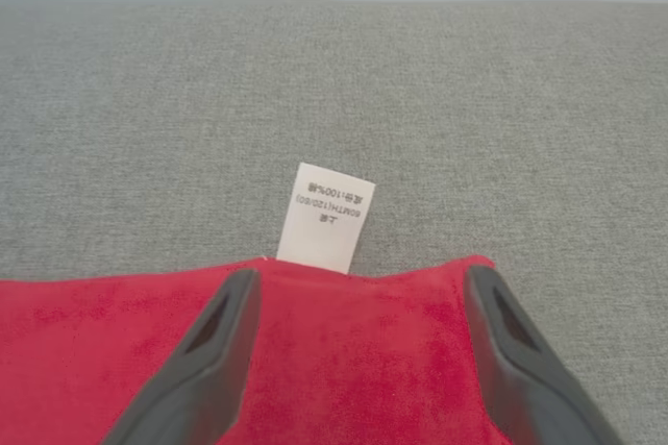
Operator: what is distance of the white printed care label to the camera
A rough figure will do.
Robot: 16 centimetres
